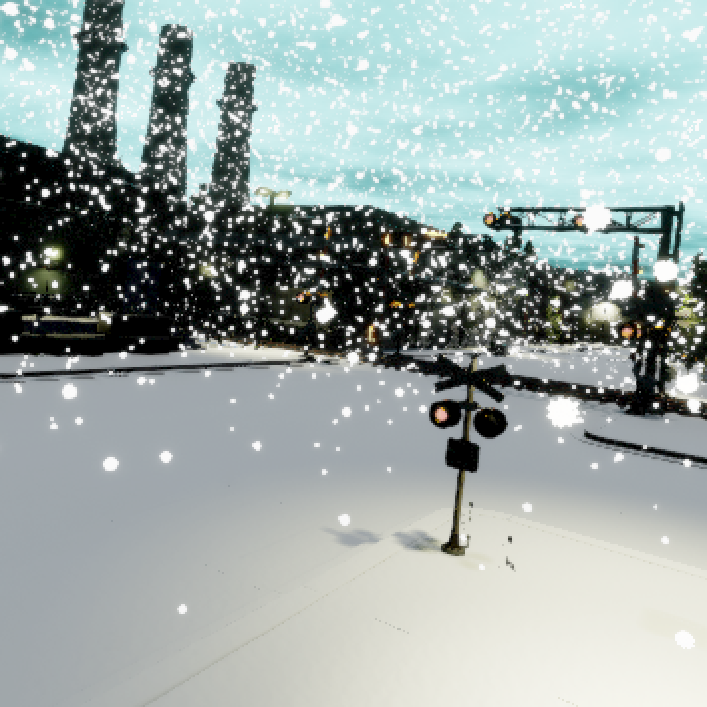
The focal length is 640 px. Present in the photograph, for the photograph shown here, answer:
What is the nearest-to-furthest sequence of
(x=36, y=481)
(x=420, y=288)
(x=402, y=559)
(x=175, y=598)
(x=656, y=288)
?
(x=175, y=598)
(x=402, y=559)
(x=36, y=481)
(x=656, y=288)
(x=420, y=288)

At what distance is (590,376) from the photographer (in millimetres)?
52122

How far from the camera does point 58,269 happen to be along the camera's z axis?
28205 millimetres

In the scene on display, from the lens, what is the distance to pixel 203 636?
22.7 ft

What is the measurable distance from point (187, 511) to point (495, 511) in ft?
20.2

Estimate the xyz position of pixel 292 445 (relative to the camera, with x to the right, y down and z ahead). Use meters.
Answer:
(-1.65, 2.31, 16.47)

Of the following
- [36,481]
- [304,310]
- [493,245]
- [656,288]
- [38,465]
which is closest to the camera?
[36,481]

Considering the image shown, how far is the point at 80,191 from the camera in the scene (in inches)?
1478

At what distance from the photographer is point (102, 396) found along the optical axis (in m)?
19.5

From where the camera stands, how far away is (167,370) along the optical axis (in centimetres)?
2646

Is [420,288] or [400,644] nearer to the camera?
[400,644]

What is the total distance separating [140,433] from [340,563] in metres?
7.95

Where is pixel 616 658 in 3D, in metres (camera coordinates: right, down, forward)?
(2.76, 3.26, 7.71)

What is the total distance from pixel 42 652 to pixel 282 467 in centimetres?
820

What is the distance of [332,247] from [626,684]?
44471 millimetres

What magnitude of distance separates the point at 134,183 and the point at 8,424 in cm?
2928

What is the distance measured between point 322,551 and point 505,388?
2600cm

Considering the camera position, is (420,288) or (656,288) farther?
(420,288)

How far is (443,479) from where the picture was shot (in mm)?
15262

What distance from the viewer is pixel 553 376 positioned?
4799 centimetres

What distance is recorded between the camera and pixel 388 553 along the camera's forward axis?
9.53 metres

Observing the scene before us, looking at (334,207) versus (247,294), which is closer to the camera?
(247,294)

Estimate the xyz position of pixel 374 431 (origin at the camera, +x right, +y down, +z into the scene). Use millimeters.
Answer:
(487, 2282, 19668)
